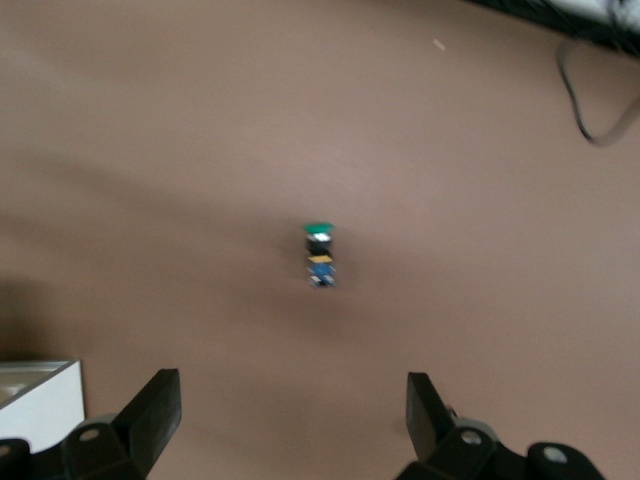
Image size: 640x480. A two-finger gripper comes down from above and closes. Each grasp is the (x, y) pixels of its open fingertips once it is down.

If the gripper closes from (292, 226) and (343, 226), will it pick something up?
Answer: Yes

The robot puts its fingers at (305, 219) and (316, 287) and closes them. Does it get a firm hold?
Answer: Yes

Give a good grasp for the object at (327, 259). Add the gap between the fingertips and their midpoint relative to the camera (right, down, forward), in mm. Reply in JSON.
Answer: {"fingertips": [[301, 254], [339, 251]], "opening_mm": 49, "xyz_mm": [-3, 15, 502]}

